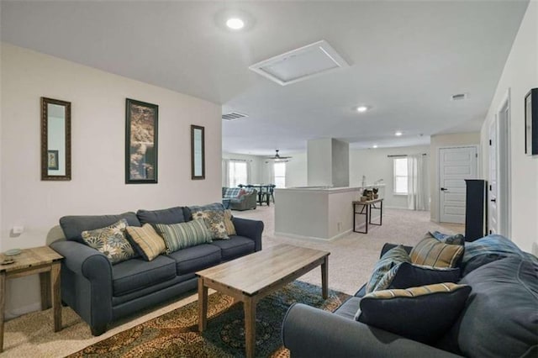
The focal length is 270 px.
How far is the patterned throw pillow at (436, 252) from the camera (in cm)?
159.6
